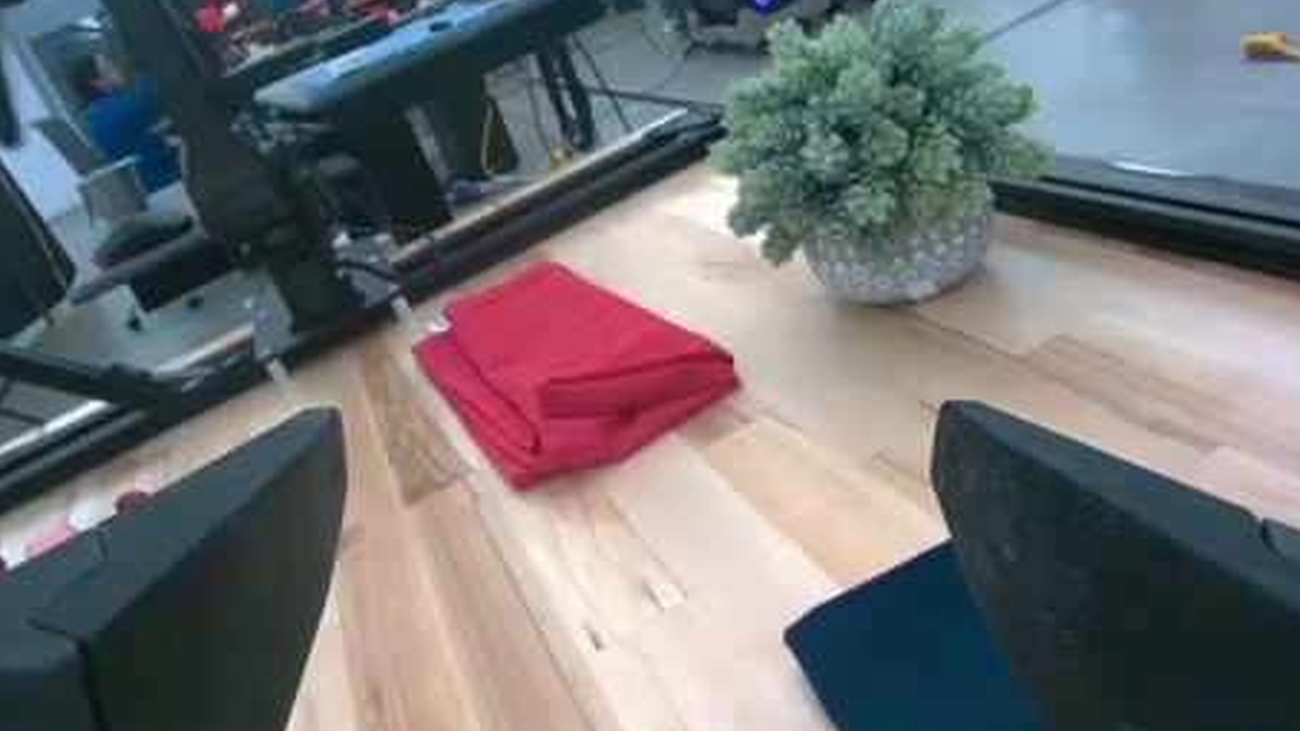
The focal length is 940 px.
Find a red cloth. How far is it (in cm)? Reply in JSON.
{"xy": [559, 387], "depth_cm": 46.3}
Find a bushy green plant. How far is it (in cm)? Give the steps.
Location: (872, 142)
Edges: (724, 168), (1007, 81)
Apparent size = √((1007 - 724)² + (168 - 81)²) = 296 px
Physical size ≈ 12.9 cm
Distance from the camera = focal length × physical size / apparent size = 940 × 12.9 / 296 = 41.0 cm
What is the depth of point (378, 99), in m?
1.162
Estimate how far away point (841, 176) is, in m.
0.408
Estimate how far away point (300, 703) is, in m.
0.380
